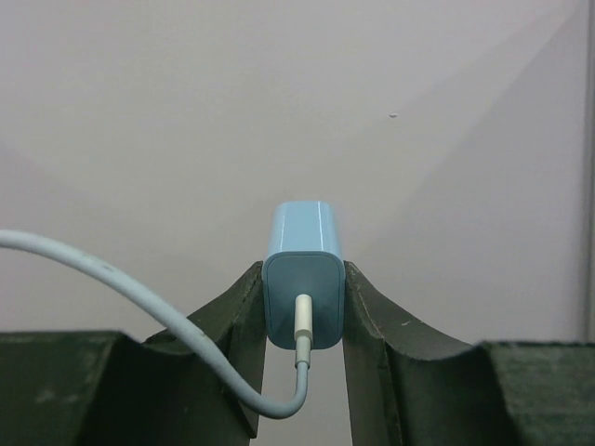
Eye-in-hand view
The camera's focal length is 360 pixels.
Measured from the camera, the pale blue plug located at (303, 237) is 13.0 centimeters away.
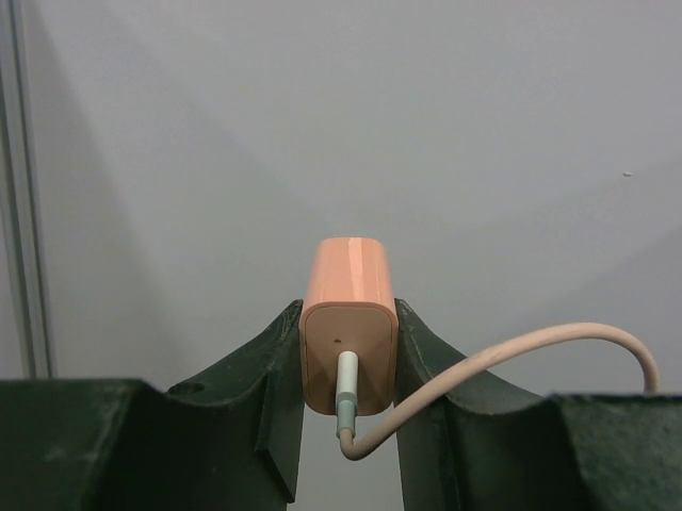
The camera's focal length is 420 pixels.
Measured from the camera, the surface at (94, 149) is 53.8 centimeters away.
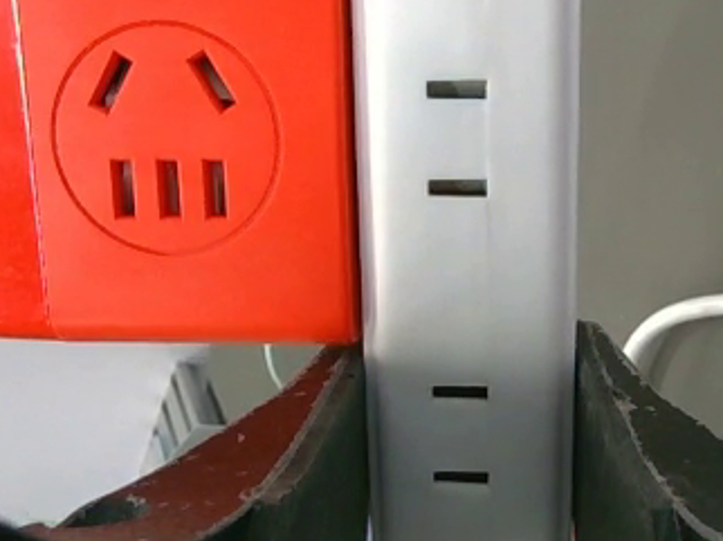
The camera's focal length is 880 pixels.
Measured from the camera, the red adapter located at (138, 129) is 12.1 centimeters away.
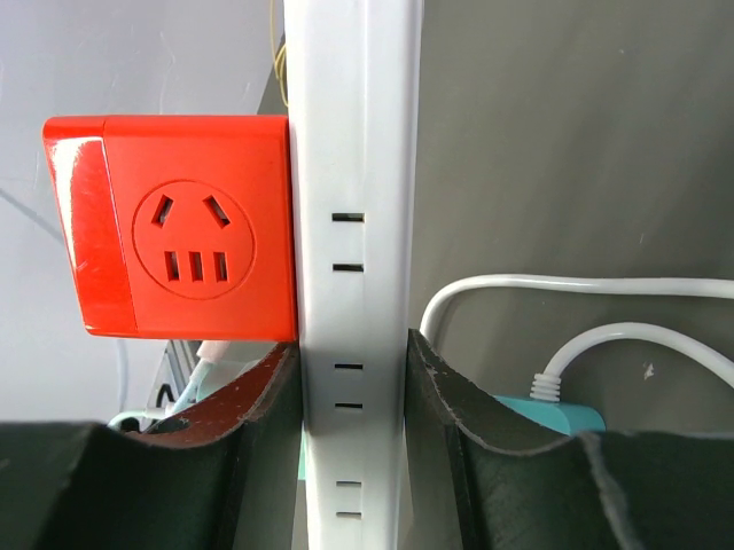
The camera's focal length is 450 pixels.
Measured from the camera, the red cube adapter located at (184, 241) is 11.7 centimeters away.
